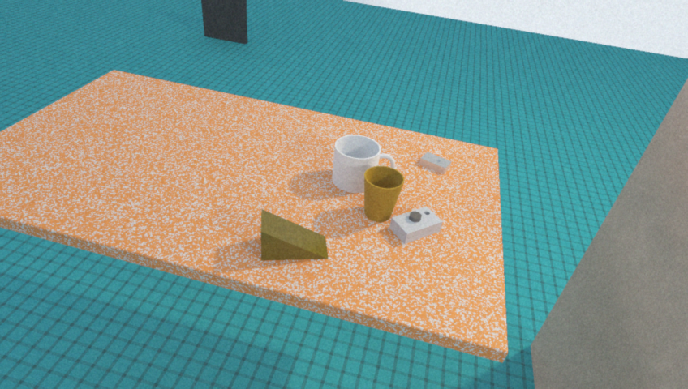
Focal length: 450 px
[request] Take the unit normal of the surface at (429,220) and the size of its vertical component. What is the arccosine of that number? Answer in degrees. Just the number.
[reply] 1
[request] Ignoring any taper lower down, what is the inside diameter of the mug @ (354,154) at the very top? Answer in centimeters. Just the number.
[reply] 9.2
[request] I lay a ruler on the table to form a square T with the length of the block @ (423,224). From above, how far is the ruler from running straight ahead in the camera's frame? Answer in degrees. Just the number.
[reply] 30
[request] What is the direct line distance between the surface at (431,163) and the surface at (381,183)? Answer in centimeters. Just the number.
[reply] 20.8
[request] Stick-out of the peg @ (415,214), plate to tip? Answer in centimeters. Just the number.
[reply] 0.9
